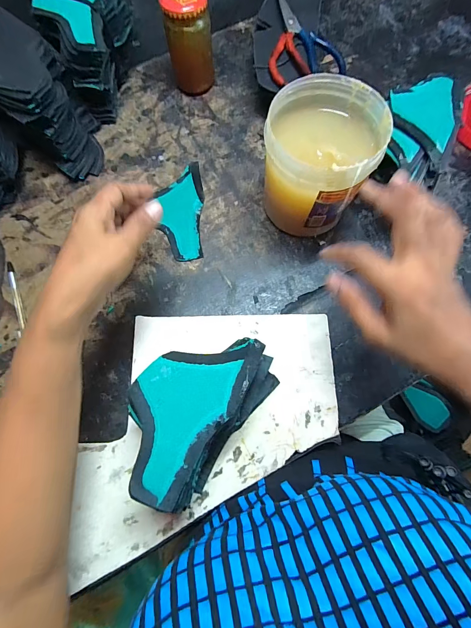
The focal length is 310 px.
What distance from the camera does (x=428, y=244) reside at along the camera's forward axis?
217mm

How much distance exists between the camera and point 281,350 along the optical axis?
0.343 metres

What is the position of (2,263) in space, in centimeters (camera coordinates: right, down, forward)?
(-30.5, -6.6, 40.1)

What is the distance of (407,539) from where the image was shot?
18.1cm

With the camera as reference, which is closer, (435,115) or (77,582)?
(77,582)

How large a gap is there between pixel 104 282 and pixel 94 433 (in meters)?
0.193

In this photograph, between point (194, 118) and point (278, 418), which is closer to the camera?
point (278, 418)

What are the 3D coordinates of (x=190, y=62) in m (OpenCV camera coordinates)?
(-0.064, -0.355, 0.433)

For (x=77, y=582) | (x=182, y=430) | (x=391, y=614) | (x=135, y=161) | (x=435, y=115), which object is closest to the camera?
(x=391, y=614)

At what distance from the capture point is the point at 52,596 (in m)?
0.220

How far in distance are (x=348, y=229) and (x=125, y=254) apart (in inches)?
11.42

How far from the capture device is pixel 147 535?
292 millimetres

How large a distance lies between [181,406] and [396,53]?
2.095ft

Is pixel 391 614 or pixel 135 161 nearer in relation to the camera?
pixel 391 614

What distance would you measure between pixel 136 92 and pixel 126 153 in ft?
0.390

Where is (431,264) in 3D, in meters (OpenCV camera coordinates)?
(0.137, -0.035, 0.215)

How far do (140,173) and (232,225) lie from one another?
156 mm

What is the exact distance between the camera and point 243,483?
30.4cm

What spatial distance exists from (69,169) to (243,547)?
0.477 meters

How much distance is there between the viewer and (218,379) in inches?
10.19

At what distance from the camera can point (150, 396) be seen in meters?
0.252

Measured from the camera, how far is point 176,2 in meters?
0.377

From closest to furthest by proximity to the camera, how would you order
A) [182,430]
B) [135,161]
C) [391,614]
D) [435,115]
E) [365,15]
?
1. [391,614]
2. [182,430]
3. [435,115]
4. [135,161]
5. [365,15]
